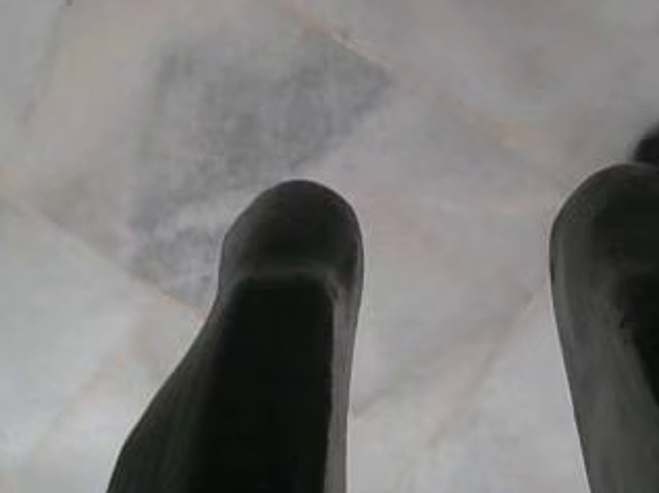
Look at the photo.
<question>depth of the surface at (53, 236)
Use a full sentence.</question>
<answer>The z-distance from the camera to the surface at (53, 236) is 0.670 m.</answer>
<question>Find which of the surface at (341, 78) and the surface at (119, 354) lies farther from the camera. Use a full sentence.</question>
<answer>Measured from the camera, the farther of the surface at (341, 78) and the surface at (119, 354) is the surface at (119, 354).</answer>
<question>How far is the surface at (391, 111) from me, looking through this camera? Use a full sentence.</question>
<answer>The surface at (391, 111) is at a depth of 0.583 m.</answer>
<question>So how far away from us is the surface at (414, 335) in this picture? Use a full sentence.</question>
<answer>In camera coordinates, the surface at (414, 335) has a depth of 0.617 m.</answer>
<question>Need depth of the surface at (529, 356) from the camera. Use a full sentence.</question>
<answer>The distance from the camera to the surface at (529, 356) is 0.601 m.</answer>
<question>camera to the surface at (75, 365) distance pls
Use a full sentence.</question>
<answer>From the viewpoint of this photo, the surface at (75, 365) is 0.693 m away.</answer>
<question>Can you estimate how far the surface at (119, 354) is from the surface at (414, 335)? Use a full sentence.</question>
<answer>The straight-line distance between the surface at (414, 335) and the surface at (119, 354) is 0.234 m.</answer>
